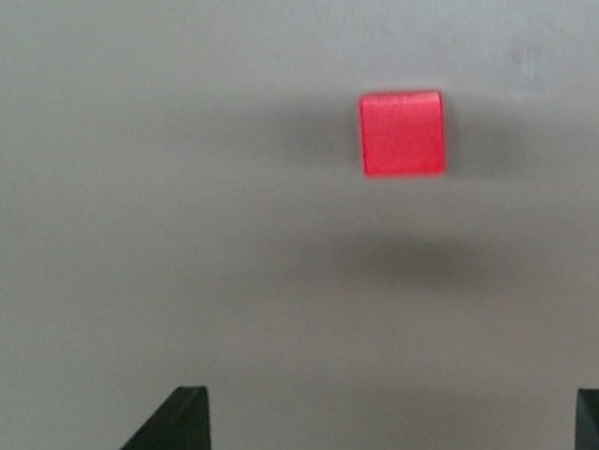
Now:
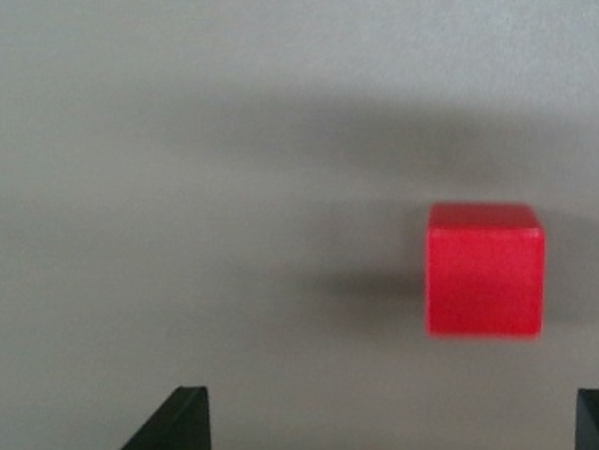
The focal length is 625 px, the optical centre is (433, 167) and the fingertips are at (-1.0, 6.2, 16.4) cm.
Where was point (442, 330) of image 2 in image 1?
[373, 174]
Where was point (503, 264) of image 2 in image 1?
[414, 122]
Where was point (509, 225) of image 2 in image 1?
[417, 95]
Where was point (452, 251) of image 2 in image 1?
[376, 115]
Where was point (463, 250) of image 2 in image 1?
[384, 114]
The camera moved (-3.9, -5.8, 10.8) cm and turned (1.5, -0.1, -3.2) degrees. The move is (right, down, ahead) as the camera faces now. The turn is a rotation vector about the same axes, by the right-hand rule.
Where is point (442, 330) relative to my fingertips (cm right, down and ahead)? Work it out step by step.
Same point in image 1: (373, 174)
Lens distortion: small
With the camera's turn undone = (373, 174) rotated by (-1.5, 0.1, 3.2) degrees = (373, 187)
Disparity in y = 187 − 330 = -143 px
Pixels from centre = 187 − 167 = 20 px
Depth = (focal length × move down − pixels from centre × move ahead) / disparity = (625 × (-5.8) − 20 × 10.8) / (-143) = (-3625 − 216) / (-143) = -3841 / (-143) = 26.9 cm
Right of the camera = (x − centre x) × depth / focal length = (442 − 433) × 26.9 / 625 = 0.4 cm
Down from the camera = (y − centre y) × depth / focal length = (330 − 167) × 26.9 / 625 = 7.0 cm
Offset = (right, down, depth) − fingertips = (0.4, 7.0, 26.9) − (-1.0, 6.2, 16.4) = (1.4, 0.8, 10.5) cm
Between the fingers? no
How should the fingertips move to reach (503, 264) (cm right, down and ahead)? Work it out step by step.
Same point in image 1: (414, 122)
Lens distortion: small
With the camera's turn undone = (414, 122) rotated by (-1.5, 0.1, 3.2) degrees = (417, 137)
Disparity in y = 137 − 264 = -127 px
Pixels from centre = 137 − 167 = -30 px
Depth = (focal length × move down − pixels from centre × move ahead) / disparity = (625 × (-5.8) − (-30) × 10.8) / (-127) = (-3625 − (-324)) / (-127) = -3301 / (-127) = 26.0 cm
Right of the camera = (x − centre x) × depth / focal length = (503 − 433) × 26.0 / 625 = 2.9 cm
Down from the camera = (y − centre y) × depth / focal length = (264 − 167) × 26.0 / 625 = 4.0 cm
Offset = (right, down, depth) − fingertips = (2.9, 4.0, 26.0) − (-1.0, 6.2, 16.4) = (3.9, -2.2, 9.6) cm
Between the fingers? no
